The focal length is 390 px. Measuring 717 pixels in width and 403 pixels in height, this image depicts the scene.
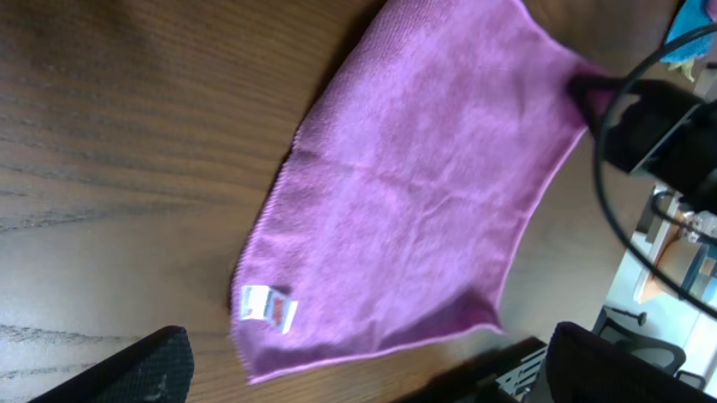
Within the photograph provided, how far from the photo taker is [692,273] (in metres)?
1.032

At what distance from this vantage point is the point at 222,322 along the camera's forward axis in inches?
8.78

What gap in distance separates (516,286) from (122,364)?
19.45 inches

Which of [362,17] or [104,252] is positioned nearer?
[104,252]

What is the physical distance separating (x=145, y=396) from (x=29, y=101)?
122 millimetres

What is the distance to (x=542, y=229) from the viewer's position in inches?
19.21

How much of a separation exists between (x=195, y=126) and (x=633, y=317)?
3.494 metres

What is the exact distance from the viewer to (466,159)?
12.76 inches

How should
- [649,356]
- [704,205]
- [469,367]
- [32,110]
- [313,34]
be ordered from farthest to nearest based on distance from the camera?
1. [649,356]
2. [469,367]
3. [704,205]
4. [313,34]
5. [32,110]

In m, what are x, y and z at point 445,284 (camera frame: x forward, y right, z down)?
(0.372, 0.084, 0.079)

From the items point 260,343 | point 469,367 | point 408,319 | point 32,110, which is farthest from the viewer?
point 469,367

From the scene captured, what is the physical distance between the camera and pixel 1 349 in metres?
0.158

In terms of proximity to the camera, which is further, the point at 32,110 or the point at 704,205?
the point at 704,205

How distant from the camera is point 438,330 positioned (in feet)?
1.264

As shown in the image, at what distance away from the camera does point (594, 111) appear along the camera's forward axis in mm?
325

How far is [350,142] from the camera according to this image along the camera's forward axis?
0.234 meters

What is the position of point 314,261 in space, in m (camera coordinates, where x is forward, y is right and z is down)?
(0.252, -0.029, 0.039)

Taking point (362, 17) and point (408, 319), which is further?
point (408, 319)

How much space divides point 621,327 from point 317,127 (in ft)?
10.935

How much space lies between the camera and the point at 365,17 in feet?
0.712

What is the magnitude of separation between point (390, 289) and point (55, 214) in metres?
0.231

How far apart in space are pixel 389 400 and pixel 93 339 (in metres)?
0.285

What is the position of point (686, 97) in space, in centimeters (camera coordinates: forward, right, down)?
(26.2, 22.5, -7.2)
